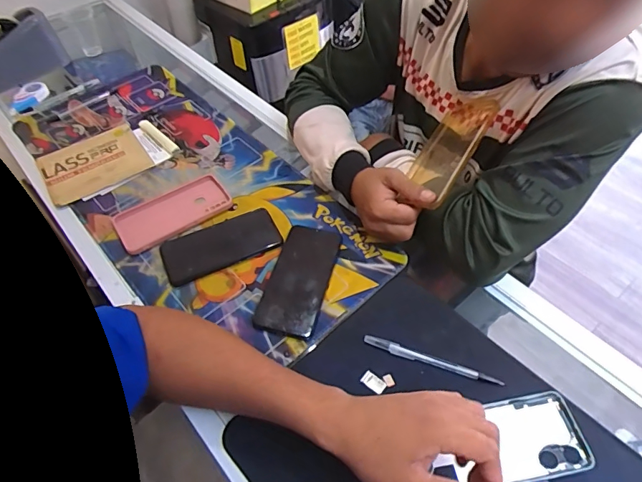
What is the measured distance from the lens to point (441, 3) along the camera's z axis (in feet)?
1.902

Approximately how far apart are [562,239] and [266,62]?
150.1 centimetres

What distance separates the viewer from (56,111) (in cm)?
74.7

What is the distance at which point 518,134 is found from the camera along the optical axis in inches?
20.55

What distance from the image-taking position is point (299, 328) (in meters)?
0.516

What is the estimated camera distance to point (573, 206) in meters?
0.493

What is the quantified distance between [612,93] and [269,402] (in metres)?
0.455

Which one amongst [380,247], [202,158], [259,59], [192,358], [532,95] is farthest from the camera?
[259,59]

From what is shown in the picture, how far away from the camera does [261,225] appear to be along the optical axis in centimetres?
60.7

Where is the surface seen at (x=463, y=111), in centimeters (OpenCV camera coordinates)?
(19.4, -17.6, 59.6)

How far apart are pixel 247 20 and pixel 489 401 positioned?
98.9cm

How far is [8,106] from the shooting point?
29.25 inches

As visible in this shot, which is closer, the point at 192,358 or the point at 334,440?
the point at 334,440

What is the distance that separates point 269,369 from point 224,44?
0.977m

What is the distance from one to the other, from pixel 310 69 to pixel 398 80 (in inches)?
5.32

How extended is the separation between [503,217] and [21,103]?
0.785m

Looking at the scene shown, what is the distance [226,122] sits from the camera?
0.755 meters

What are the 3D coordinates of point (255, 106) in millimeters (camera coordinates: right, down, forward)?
(-120, -247, 803)

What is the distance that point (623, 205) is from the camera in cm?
205.4

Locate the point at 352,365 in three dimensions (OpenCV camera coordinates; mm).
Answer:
(35, 140, 493)

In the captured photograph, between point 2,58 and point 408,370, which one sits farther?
point 2,58

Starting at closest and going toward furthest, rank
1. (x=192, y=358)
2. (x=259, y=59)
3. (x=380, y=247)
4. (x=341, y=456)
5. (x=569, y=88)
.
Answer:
1. (x=341, y=456)
2. (x=192, y=358)
3. (x=569, y=88)
4. (x=380, y=247)
5. (x=259, y=59)

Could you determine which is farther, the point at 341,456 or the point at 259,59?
the point at 259,59
